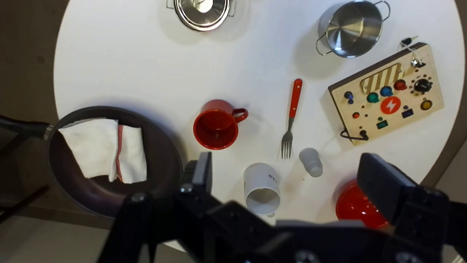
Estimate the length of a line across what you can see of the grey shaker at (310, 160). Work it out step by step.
Physical size ≈ 7.8 cm
Opposite edges: (304, 148), (319, 176)
Apparent size = √((319 - 304)² + (176 - 148)²) = 32 px
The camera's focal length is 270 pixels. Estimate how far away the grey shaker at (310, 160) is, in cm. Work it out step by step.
Distance from the camera = focal length · physical size / apparent size = 270 · 7.8 / 32 = 65.8 cm
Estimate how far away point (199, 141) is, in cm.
56.4
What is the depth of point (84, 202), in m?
0.668
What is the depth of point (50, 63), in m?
1.460
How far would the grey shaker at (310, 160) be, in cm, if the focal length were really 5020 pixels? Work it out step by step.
Distance from the camera = focal length · physical size / apparent size = 5020 · 7.8 / 32 = 1223.6 cm
